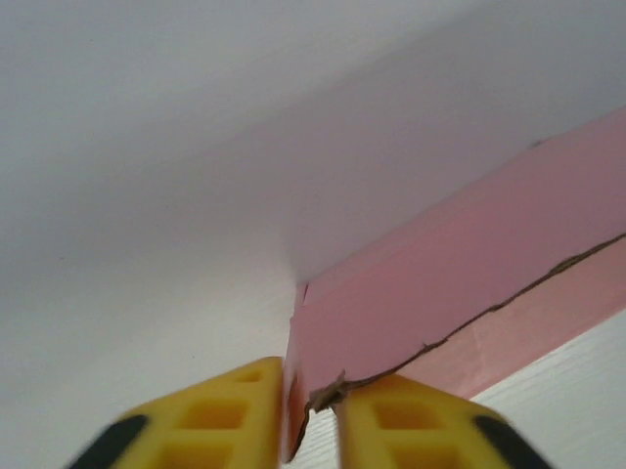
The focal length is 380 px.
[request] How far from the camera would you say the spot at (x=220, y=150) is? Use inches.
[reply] 8.0
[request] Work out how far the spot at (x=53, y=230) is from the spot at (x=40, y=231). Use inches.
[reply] 0.3
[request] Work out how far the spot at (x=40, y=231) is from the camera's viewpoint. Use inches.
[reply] 7.9
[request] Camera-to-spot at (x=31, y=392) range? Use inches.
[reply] 8.0
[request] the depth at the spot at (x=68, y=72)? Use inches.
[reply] 7.9
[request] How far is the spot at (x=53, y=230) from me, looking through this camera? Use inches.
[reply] 7.9
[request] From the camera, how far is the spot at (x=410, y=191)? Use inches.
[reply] 8.1
